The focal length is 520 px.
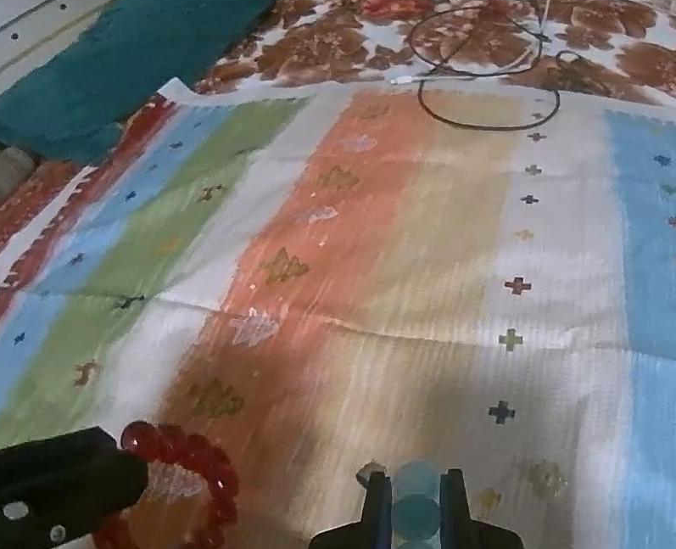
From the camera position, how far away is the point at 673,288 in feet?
1.126

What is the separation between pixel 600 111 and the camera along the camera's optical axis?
0.561 metres

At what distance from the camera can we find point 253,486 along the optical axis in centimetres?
29.5

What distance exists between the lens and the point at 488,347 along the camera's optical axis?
1.109 ft

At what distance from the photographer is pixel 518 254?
399mm

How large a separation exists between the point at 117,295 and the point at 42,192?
0.360m

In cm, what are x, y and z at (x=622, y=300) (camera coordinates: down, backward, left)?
(1.4, -34.2, -20.6)

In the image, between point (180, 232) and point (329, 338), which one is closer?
point (329, 338)

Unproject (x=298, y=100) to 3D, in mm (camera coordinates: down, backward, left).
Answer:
(-241, -695, 59)

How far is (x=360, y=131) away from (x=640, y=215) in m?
0.318

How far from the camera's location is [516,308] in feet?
1.178

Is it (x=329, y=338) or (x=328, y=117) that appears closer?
(x=329, y=338)

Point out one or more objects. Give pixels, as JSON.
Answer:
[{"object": "pale blue bead bracelet", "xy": [415, 533]}, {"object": "red bracelet", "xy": [171, 516]}]

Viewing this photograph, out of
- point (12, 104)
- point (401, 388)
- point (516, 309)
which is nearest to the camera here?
point (401, 388)

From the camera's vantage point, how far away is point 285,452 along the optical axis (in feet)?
1.016

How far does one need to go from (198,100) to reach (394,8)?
38.0 cm

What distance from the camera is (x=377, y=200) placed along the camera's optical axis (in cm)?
48.3

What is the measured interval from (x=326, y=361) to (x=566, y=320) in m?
0.170
